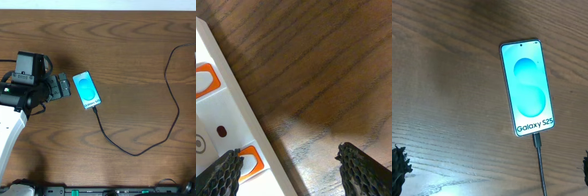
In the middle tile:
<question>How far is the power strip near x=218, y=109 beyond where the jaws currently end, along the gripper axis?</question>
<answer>1.6 centimetres.</answer>
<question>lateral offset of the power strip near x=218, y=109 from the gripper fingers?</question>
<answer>3.6 centimetres to the left.</answer>
